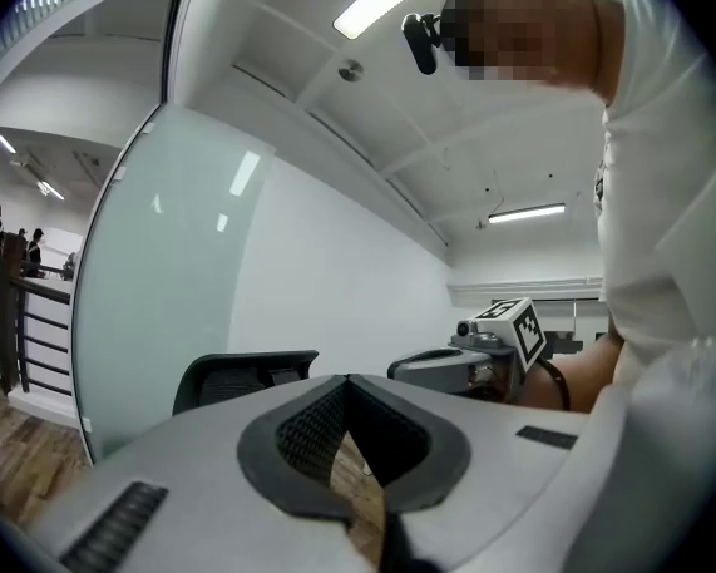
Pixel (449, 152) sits 2488 millimeters from the camera.
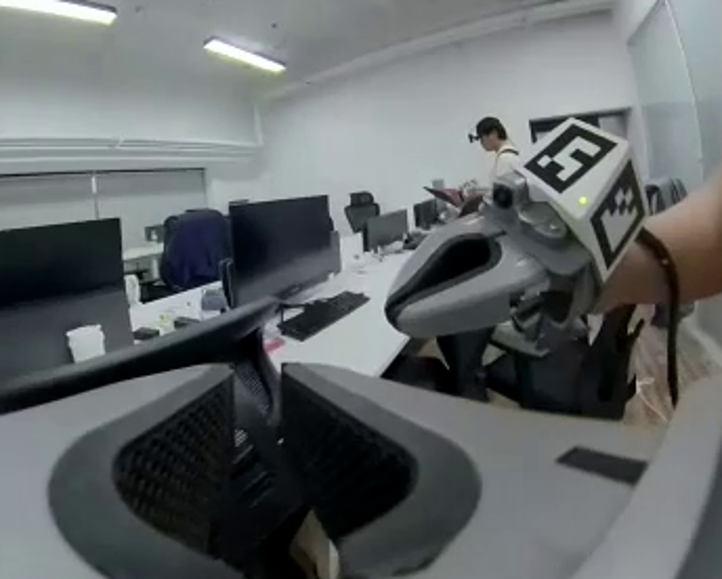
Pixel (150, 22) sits 2285 millimeters from the camera.
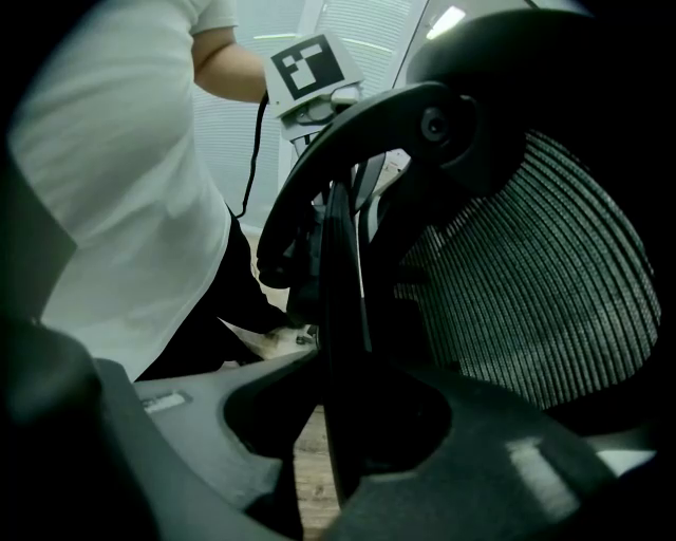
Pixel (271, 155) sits 978 millimeters from the camera.
